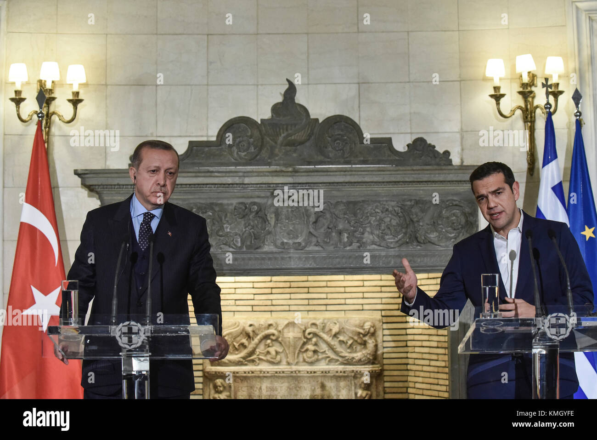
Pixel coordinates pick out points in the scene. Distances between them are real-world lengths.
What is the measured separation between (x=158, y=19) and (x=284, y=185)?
1660mm

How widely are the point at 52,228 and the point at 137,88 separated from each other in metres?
1.27

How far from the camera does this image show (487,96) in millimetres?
5602

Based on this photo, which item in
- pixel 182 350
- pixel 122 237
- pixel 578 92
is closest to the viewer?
pixel 182 350

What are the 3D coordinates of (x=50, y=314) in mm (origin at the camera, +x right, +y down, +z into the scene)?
(-1699, 644, 5012)

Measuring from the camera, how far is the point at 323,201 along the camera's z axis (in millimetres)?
5387

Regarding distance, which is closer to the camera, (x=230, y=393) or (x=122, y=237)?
(x=122, y=237)

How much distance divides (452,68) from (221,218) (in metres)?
2.11

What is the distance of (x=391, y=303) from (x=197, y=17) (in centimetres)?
268

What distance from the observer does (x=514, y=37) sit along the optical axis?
5652 millimetres

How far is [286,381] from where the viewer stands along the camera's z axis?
546cm

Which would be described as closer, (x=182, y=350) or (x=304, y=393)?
(x=182, y=350)

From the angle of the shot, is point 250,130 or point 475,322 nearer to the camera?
point 475,322

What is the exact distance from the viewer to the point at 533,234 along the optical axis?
9.62 feet

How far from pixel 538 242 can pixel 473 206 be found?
99.8 inches

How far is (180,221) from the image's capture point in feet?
9.80

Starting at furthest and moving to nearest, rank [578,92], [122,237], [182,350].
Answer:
[578,92] → [122,237] → [182,350]

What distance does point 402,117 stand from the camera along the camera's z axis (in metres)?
5.62

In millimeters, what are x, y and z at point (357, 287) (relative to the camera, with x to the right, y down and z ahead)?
(455, 517, 5641)

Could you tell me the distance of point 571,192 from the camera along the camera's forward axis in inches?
203

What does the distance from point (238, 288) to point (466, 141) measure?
207cm

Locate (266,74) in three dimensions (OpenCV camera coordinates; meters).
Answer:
(-0.25, -1.12, 5.64)

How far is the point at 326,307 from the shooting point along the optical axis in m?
5.61
